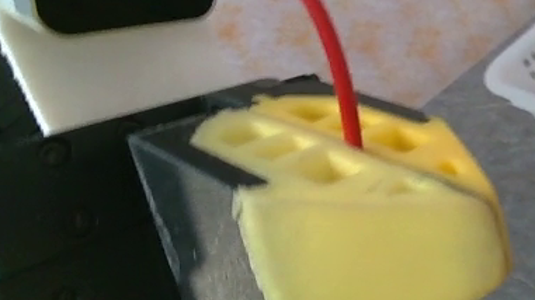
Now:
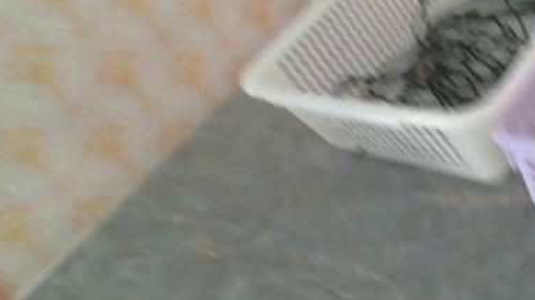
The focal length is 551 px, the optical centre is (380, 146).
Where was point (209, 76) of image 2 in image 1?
[443, 51]
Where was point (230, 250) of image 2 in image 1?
hidden
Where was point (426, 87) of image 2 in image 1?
out of view
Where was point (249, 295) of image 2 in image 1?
hidden
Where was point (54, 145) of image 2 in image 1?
hidden
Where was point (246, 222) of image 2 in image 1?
hidden
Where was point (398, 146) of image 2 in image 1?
out of view
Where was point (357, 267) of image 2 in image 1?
out of view
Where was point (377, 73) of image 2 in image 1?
out of view
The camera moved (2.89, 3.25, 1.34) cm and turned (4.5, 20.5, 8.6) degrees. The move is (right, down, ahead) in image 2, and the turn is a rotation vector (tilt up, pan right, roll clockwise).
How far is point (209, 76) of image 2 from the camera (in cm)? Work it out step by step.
Same point in image 1: (443, 51)
Lens distortion: small
Corrected for the turn = (443, 51) rotated by (-4.5, -20.5, -8.6) degrees = (232, 100)
Parallax in y = 100 - 76 = 24 px
Pixels from centre = 100 - 146 = -46 px
Depth = (focal length * move down - pixels from centre * move ahead) / parallax = (551 * 3.25 - (-46) * 1.34) / 24 = (1790.75 - (-61.64)) / 24 = 1852.39 / 24 = 77.2 cm
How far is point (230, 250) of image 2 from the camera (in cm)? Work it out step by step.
Same point in image 1: hidden, so can't triangulate
Depth by eye: about 49.3 cm
